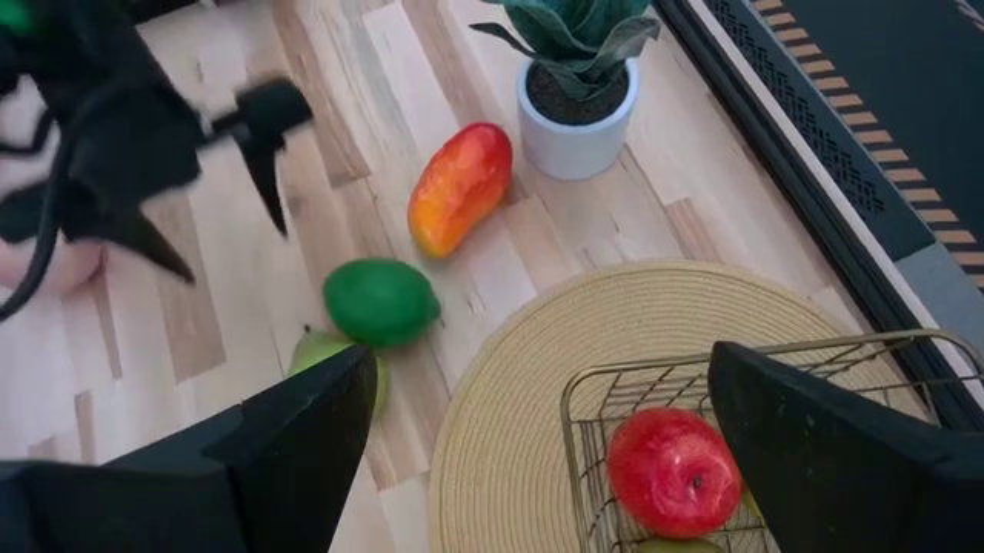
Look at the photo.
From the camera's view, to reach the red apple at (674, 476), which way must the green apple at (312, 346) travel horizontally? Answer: Right.
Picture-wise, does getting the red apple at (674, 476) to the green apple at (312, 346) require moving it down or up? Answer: Up.
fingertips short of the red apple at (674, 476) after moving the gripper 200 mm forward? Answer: No.
